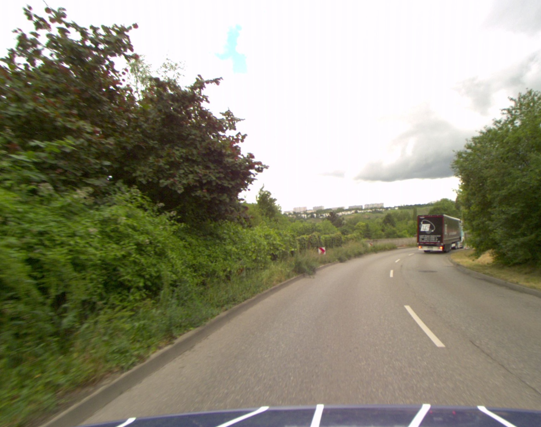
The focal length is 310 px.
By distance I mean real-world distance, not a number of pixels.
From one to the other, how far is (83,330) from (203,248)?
386 cm

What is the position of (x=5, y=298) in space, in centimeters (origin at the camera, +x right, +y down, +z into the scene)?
(-223, 76, 306)

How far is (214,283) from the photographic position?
7751 mm

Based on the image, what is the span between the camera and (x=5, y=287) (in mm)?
3176

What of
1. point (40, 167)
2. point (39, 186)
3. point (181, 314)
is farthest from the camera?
point (181, 314)

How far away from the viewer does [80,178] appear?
217 inches

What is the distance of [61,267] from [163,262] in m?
1.96

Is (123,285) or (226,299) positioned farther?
(226,299)

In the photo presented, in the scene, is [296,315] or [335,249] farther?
[335,249]

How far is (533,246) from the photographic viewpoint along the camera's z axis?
28.8 ft

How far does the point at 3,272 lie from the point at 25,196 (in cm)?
153

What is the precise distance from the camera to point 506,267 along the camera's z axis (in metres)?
12.8

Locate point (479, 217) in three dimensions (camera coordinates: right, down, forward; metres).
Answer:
(9.50, 0.14, 12.92)

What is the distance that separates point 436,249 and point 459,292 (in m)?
21.7

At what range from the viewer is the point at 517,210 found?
8980 millimetres

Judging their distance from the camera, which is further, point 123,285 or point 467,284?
point 467,284

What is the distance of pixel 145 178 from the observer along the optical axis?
7.07 metres

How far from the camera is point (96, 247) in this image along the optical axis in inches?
198

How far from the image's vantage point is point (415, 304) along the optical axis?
750cm

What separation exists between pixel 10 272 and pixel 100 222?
6.67 feet

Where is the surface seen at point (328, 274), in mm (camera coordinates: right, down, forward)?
(3044, 3084, 15364)

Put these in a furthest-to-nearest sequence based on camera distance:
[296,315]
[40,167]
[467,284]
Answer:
[467,284], [296,315], [40,167]

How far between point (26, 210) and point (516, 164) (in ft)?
44.2
